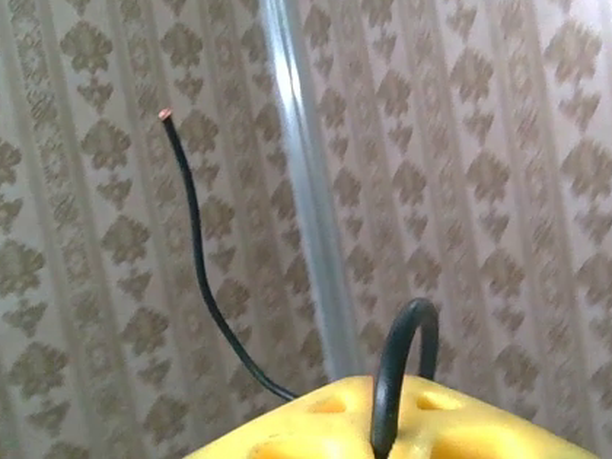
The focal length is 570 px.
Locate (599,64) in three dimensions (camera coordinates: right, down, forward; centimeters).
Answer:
(32.2, -18.0, 58.0)

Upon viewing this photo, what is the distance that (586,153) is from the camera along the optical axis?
618mm

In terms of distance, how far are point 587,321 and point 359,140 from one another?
435 mm

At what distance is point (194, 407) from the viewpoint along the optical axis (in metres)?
0.90

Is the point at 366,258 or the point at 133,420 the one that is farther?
the point at 366,258

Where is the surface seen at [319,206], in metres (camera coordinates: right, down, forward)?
(0.026, -0.041, 0.994)

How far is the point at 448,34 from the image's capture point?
724 millimetres

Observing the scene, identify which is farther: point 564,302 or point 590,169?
point 564,302

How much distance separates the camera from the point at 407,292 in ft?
2.97

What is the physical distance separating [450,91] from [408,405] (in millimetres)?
720

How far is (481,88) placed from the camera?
0.71 meters

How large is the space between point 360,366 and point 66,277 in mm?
520

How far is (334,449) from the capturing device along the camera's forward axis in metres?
0.07

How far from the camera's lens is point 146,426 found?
858mm

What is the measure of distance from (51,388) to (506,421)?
2.666 ft

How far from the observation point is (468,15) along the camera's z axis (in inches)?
27.25

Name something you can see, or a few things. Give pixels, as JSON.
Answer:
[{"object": "black cable", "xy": [402, 351]}]

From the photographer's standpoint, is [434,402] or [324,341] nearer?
[434,402]
